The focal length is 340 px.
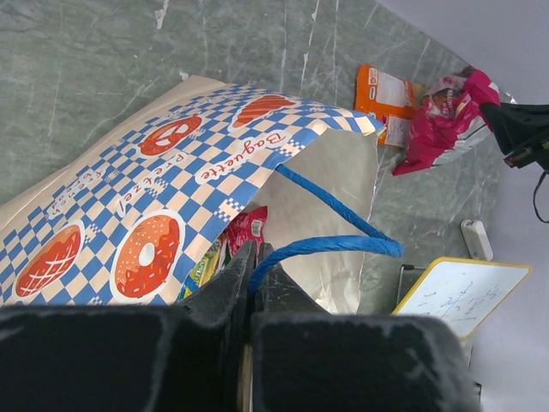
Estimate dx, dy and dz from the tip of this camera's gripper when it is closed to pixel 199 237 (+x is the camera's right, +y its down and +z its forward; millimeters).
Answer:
(-39, -4, 22)

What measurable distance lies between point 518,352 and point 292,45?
81.9 cm

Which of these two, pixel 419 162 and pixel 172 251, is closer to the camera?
pixel 172 251

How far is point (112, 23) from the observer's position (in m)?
0.409

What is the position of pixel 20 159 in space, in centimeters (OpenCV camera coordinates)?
(-28.3, -5.5, 37.0)

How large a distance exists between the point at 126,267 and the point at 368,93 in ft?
1.715

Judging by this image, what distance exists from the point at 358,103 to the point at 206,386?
59.1cm

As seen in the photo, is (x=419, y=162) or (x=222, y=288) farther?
(x=419, y=162)

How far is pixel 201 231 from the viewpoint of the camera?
17.3cm

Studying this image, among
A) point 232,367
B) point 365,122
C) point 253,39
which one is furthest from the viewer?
point 253,39

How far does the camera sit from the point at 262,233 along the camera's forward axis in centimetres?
43.9

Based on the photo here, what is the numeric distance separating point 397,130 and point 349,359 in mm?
643

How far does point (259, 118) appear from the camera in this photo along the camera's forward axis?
0.743ft

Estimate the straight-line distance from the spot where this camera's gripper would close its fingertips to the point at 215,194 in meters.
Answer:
0.056

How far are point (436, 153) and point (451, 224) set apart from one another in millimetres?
249

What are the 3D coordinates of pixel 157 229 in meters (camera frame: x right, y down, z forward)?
(-0.065, 0.012, 0.188)

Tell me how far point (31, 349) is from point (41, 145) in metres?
0.431

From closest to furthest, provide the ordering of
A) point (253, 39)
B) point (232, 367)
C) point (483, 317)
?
1. point (232, 367)
2. point (253, 39)
3. point (483, 317)

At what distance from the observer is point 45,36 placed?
37.8 centimetres

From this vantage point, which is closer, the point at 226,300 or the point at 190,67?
the point at 226,300

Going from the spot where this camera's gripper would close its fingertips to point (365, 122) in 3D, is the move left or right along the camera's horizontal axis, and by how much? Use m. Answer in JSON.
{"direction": "right", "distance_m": 0.058}

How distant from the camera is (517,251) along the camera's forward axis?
79.5cm

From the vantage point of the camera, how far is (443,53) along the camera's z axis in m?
0.706

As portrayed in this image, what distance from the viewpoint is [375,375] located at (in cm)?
3.1

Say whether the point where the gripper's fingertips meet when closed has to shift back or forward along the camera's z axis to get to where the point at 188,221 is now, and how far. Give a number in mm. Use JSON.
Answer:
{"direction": "forward", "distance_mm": 32}

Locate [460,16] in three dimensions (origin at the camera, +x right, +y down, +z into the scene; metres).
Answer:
(0.348, -0.357, 0.618)

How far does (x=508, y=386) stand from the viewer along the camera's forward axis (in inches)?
29.98
